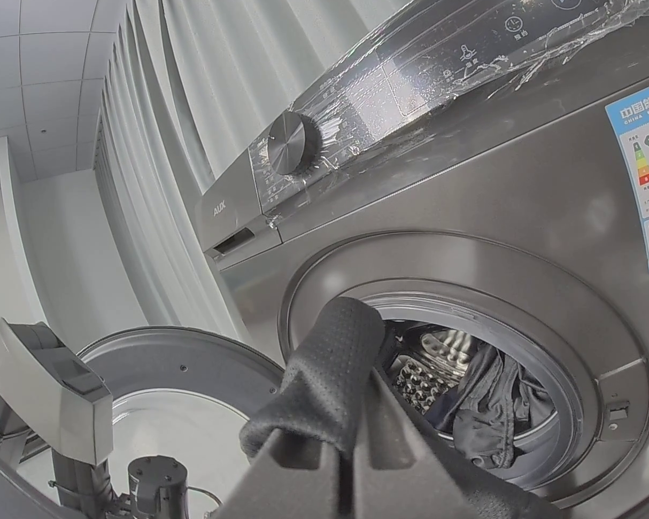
Prompt: Estimate depth: point <101, 272>.
Response: 3.096 m.

Prompt: If I drew a straight line from point <339, 83> to point <90, 296>, how long would it be?
Response: 4.150 m.

Prompt: I'd like the distance from the camera to point <90, 296>.
Response: 2.979 m.

Prompt: How much distance separates the camera from point <256, 358>?
Response: 0.393 m.

Prompt: Find the difference in distance from the camera, point <128, 25> versus point <339, 83>.
Response: 1.093 m.

Prompt: From this vantage point, how far off is point <326, 18>?
Response: 0.666 m.

Prompt: What is the depth value of point <518, 152>?
Response: 0.139 m.

